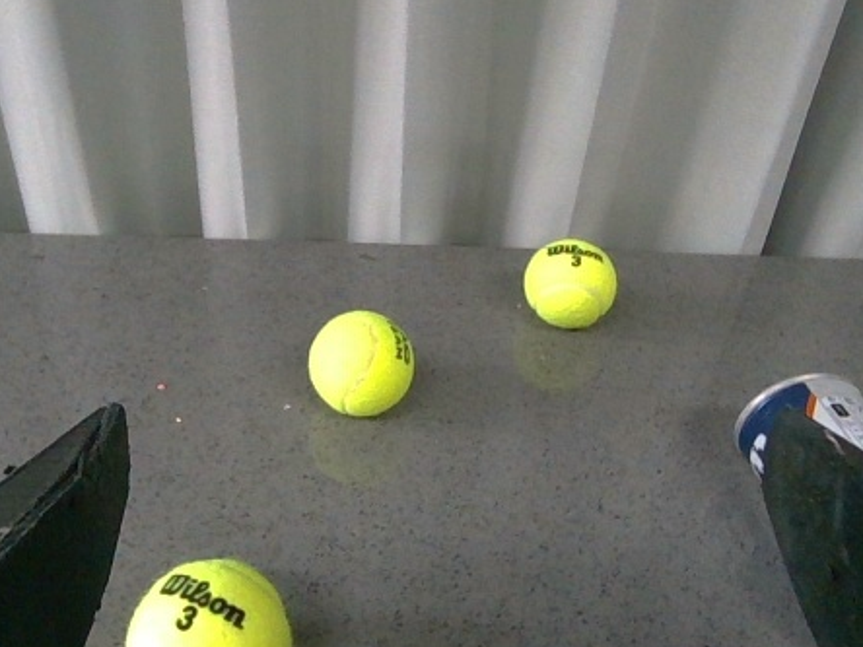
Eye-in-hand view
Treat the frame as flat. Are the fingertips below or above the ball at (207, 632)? Above.
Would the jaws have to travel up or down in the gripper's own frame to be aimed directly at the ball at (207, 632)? Down.
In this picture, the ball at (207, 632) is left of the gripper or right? Left.
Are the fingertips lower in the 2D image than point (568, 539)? No.
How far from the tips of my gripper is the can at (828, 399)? 38.7 cm.
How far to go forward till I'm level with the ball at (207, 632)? 11.9 cm.
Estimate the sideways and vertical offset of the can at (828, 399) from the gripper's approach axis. 23.5 cm to the right, 19.0 cm down.
